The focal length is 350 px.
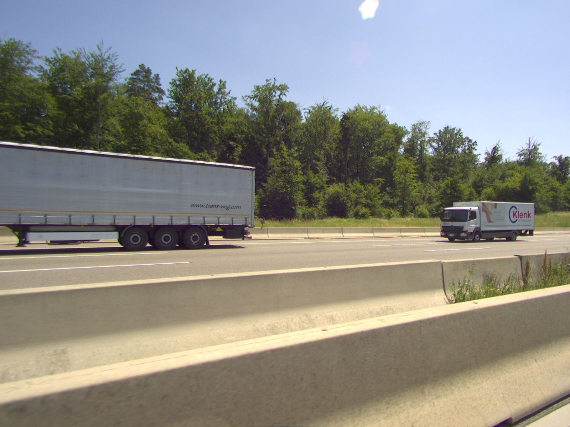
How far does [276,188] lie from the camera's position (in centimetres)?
1879

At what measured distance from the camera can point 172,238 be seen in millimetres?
16146

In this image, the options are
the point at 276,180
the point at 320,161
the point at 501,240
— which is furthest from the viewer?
the point at 320,161

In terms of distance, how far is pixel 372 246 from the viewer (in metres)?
18.5

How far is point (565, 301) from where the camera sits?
3.47 metres

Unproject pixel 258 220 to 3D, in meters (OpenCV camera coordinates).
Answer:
(-1.36, 0.33, 18.25)

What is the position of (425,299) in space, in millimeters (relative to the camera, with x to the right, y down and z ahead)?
(2135, 1253, 5280)

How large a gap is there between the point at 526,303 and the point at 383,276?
6.57 feet

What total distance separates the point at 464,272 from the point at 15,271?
34.4ft

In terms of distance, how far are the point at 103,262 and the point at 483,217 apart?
2576 centimetres

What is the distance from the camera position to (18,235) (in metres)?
13.4

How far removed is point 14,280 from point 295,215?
42.0m

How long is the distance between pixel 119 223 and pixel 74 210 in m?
1.84

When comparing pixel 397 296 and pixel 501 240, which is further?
pixel 501 240

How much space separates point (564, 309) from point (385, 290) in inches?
79.7

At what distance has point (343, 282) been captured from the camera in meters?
4.56

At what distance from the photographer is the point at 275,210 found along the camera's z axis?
1876 cm

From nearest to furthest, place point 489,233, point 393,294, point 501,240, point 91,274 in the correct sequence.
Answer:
point 393,294 → point 91,274 → point 501,240 → point 489,233

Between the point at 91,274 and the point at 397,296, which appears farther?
the point at 91,274

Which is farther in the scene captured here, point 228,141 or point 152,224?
point 228,141

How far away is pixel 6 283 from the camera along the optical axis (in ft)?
24.0

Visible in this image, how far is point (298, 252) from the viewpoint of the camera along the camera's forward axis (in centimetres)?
1451

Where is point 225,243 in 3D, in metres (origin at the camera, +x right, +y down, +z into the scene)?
(-2.93, 1.43, 17.36)
